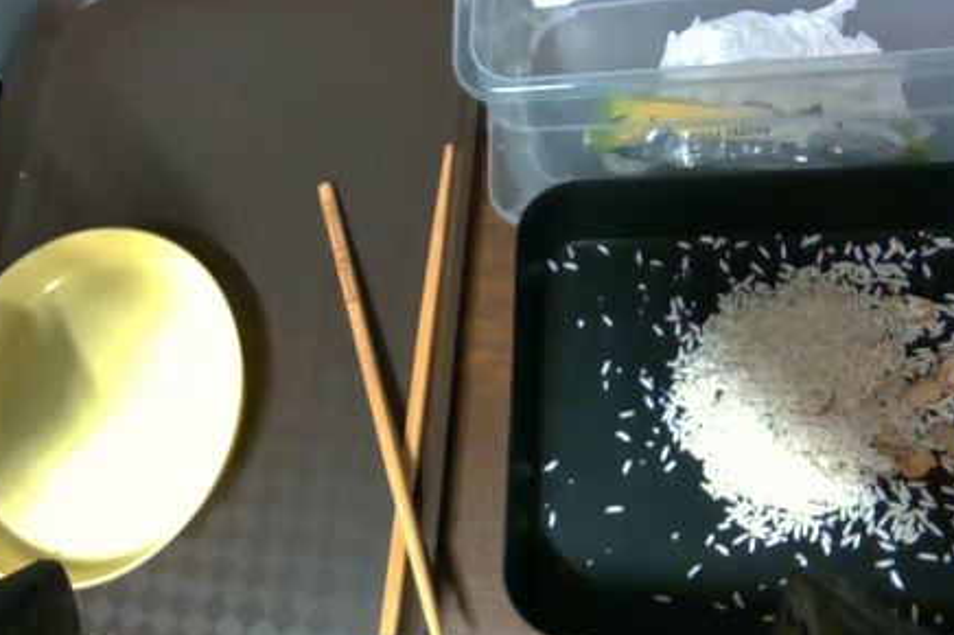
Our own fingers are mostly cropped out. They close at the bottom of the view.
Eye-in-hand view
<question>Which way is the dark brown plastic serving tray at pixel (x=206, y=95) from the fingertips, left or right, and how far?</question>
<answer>Left by 12.4 centimeters.</answer>
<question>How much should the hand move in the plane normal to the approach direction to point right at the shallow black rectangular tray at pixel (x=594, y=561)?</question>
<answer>Right by 7.4 centimeters, then down by 12.6 centimeters.</answer>
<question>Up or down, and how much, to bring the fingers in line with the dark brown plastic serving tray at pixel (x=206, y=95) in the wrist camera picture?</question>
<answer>Up by 4.5 centimeters.</answer>
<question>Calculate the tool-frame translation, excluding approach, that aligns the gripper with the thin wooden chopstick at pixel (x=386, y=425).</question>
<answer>Left by 1.5 centimeters, then down by 8.9 centimeters.</answer>
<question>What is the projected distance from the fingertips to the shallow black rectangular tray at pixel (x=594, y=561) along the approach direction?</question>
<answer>Around 16.6 centimeters.</answer>
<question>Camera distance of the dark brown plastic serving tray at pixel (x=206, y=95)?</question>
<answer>Around 41.2 centimeters.</answer>
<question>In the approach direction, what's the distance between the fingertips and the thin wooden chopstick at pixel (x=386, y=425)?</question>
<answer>Around 21.5 centimeters.</answer>
